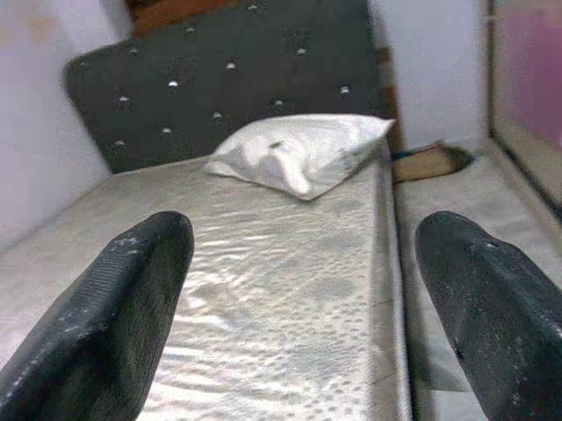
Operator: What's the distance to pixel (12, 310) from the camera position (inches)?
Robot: 33.3 inches
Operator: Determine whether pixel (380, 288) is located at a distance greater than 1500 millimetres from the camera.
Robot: no
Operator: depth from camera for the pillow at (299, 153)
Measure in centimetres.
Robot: 92.7 centimetres
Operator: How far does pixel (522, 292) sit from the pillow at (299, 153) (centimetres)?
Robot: 87.9 centimetres
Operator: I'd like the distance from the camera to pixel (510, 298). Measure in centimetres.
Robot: 6.4 centimetres
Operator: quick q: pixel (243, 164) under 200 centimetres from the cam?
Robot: yes
